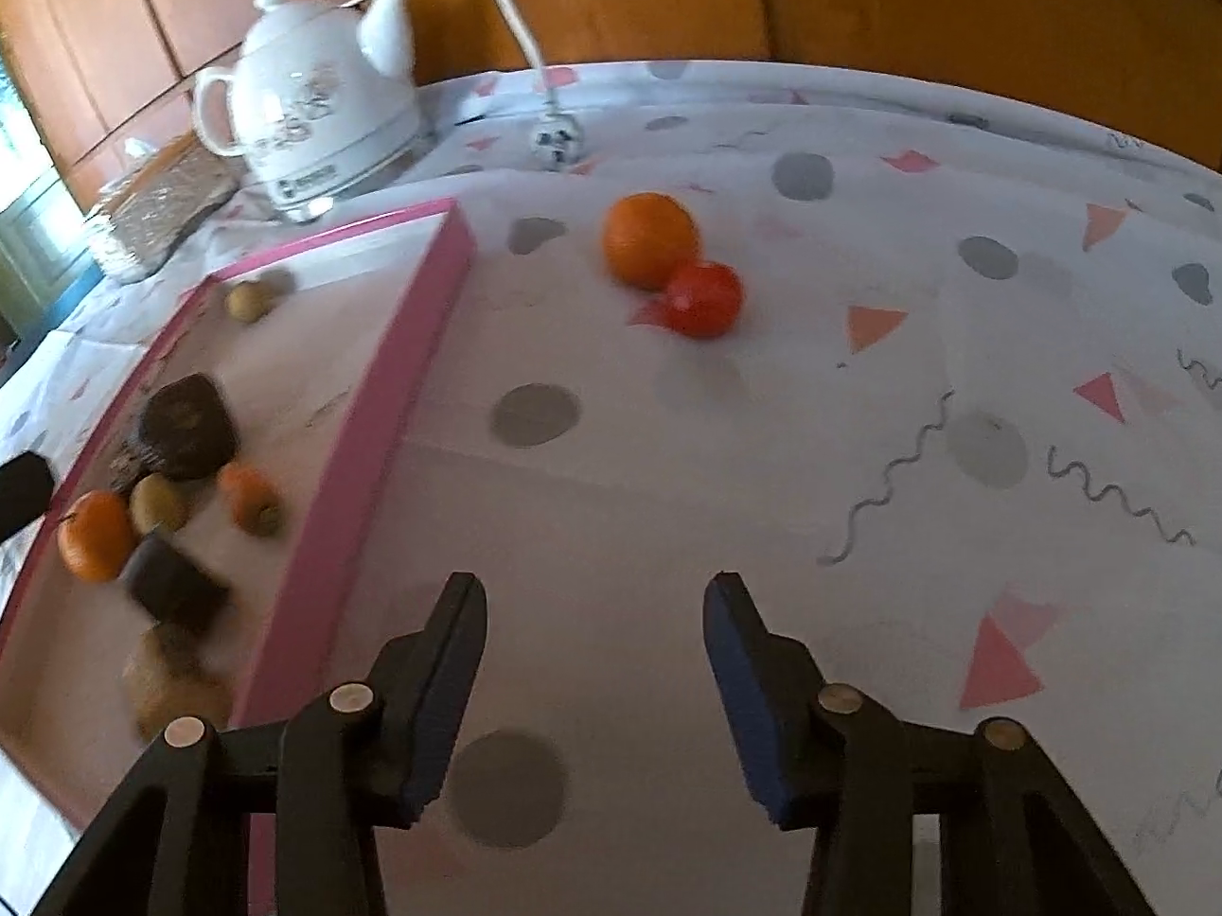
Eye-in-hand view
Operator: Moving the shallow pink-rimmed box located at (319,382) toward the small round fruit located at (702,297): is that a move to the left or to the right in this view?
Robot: right
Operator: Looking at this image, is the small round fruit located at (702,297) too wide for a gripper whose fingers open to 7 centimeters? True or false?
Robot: false
